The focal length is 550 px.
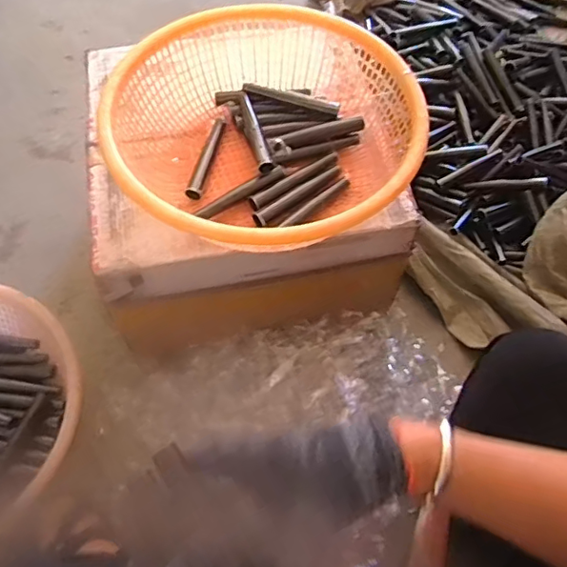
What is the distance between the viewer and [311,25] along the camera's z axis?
2.572 ft

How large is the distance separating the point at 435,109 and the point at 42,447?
95.1 cm

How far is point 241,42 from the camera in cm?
81.3

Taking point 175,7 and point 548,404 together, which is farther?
point 175,7

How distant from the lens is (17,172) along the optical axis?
3.828 feet

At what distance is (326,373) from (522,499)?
0.472m

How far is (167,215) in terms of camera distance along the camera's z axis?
60.5cm

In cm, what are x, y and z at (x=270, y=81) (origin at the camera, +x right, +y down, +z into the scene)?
(-2.1, -31.8, 84.9)

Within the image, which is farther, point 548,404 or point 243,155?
point 243,155

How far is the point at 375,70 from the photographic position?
0.770 m

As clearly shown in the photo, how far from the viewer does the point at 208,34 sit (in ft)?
2.606

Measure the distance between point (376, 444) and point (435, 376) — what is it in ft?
1.995

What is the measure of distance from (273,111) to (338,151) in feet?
0.391

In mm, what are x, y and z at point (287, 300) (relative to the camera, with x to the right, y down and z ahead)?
(7, 28, 928)

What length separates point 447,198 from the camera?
106.3 centimetres

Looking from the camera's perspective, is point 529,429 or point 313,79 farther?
point 313,79

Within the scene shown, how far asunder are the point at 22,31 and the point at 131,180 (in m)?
1.036

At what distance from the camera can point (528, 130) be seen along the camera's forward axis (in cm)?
112.7

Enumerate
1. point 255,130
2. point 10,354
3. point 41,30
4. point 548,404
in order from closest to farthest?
point 548,404 < point 255,130 < point 10,354 < point 41,30

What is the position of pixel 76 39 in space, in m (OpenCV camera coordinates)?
(-0.513, -0.605, 1.335)

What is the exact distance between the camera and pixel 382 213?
0.751 metres

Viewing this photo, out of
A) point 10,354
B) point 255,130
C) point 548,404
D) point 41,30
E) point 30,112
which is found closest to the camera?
point 548,404

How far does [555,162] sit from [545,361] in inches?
27.08
